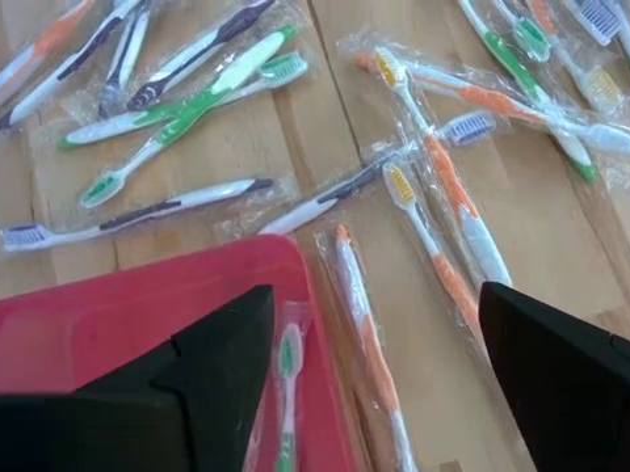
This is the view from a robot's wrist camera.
- Range to the spot at (315, 401)? Use cm. Just the number.
= 26.2
- What's the straight distance from the spot at (416, 257) over to the spot at (315, 401)? Use cm. Just the number.
= 10.9
- Estimate the true distance between the spot at (84, 188) and the spot at (259, 143). Use cm. Just the number.
= 12.6
- Would you say the spot at (416, 257) or the spot at (84, 188) is farther from the camera?
= spot at (84, 188)
- How far is the spot at (193, 244) away from the spot at (351, 408)? Use cm. Just the number.
= 14.5
